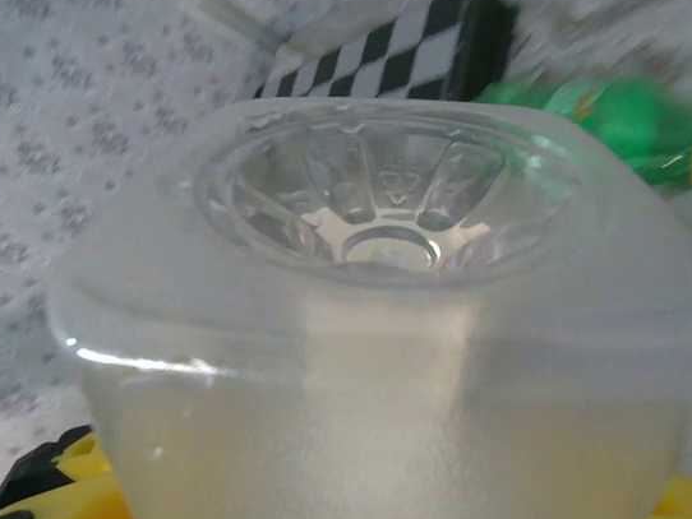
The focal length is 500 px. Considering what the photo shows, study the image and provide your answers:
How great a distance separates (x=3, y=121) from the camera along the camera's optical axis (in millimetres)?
598

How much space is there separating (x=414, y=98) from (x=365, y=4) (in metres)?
0.269

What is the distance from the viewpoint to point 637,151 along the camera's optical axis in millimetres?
228

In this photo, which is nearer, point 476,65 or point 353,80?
point 476,65

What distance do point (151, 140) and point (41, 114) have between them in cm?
12.9

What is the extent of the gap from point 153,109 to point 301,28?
235 millimetres

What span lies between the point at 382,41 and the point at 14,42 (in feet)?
1.482

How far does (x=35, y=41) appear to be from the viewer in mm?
612

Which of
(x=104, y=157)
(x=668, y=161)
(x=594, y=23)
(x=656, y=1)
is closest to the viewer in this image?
(x=668, y=161)

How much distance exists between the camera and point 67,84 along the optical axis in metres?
0.634

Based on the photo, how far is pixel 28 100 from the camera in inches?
24.09

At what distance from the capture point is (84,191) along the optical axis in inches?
25.69

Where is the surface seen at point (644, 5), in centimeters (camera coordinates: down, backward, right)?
(-15.7, -29.9, 18.4)

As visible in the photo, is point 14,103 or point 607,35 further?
point 14,103

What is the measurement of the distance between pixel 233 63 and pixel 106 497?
0.778 m

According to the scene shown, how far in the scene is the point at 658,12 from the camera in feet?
0.953

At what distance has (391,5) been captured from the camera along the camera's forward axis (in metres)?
0.537

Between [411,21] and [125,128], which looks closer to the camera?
[411,21]

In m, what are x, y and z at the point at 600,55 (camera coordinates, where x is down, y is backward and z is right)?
(-0.132, -0.313, 0.164)

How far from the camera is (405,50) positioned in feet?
1.347

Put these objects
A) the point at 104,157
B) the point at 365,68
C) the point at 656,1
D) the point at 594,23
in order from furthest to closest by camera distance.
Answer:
1. the point at 104,157
2. the point at 365,68
3. the point at 594,23
4. the point at 656,1

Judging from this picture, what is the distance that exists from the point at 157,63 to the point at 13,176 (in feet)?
0.776

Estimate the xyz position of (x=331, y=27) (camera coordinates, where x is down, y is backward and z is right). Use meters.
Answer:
(-0.295, -0.637, -0.018)
